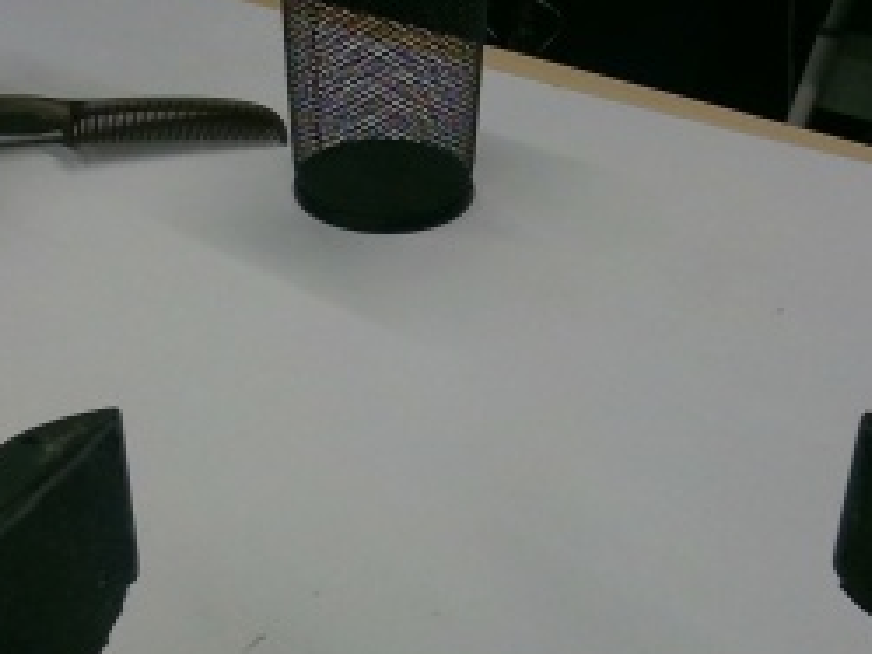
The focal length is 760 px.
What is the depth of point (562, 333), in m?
0.276
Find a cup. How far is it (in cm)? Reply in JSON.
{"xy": [383, 29], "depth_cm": 27.0}
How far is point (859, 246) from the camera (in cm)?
32.9
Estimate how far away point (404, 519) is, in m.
0.209
